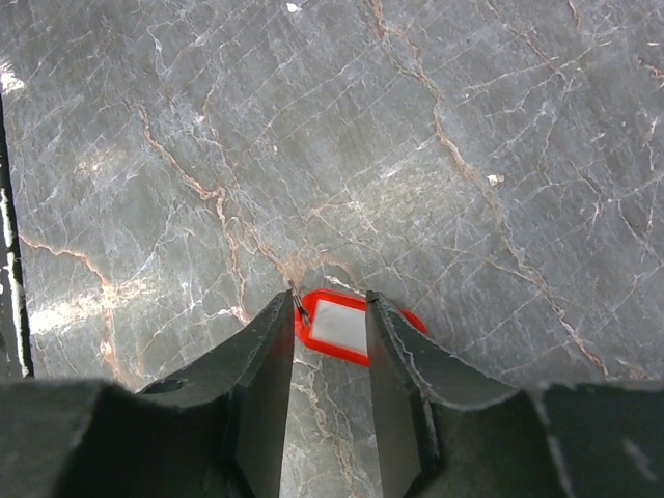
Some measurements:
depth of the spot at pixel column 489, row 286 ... 0.145 metres
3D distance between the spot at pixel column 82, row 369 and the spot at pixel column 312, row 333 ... 0.109 metres
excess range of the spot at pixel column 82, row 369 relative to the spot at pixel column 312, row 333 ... 0.033 metres
